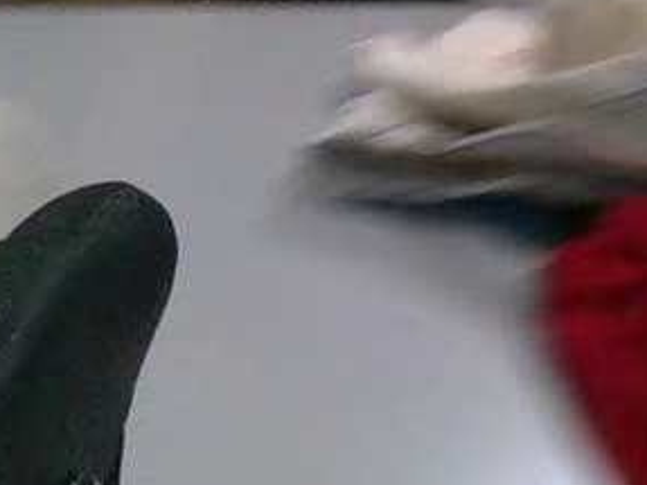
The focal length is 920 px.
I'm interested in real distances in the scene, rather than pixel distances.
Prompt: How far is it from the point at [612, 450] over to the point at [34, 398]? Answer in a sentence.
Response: Between the point at [612, 450] and the point at [34, 398], the distance is 26.7 centimeters.

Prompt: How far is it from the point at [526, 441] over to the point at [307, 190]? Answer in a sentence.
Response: Between the point at [526, 441] and the point at [307, 190], the distance is 19.5 centimeters.

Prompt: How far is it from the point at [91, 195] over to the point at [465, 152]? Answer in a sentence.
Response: Between the point at [91, 195] and the point at [465, 152], the distance is 34.8 centimeters.

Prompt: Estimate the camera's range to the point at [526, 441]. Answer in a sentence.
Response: The camera is separated from the point at [526, 441] by 32.0 centimeters.

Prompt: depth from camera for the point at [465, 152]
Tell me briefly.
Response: The point at [465, 152] is at a depth of 42.9 centimeters.

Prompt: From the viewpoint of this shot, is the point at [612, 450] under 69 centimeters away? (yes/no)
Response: yes

